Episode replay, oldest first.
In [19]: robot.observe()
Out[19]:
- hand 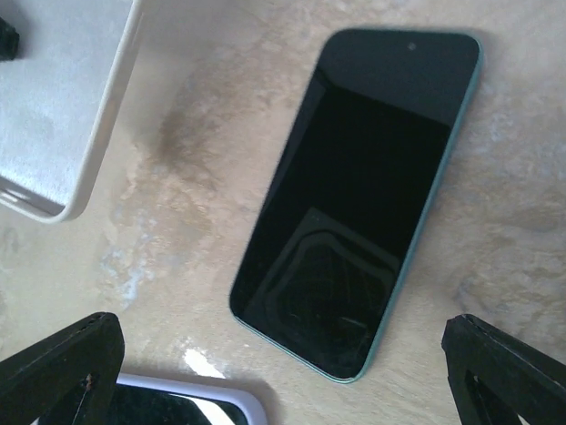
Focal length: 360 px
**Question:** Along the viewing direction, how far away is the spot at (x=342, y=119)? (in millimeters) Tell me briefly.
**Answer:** 159 mm or so.

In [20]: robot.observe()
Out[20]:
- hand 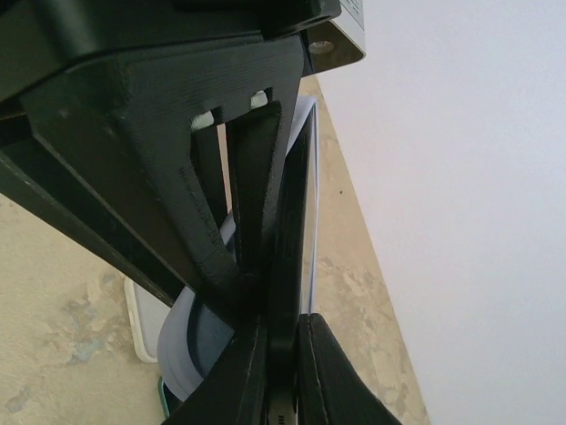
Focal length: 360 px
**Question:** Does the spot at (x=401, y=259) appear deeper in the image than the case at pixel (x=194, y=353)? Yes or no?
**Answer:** Yes

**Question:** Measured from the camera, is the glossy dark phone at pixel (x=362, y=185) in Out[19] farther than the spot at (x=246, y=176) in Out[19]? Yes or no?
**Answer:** No

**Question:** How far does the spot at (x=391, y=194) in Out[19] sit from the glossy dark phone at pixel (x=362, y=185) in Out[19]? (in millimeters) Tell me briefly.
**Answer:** About 13 mm.

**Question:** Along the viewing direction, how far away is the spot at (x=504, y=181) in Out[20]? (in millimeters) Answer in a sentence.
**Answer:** I'd say 437 mm.

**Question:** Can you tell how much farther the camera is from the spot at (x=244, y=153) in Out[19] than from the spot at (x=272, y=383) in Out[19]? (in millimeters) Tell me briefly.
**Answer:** 32 mm behind.

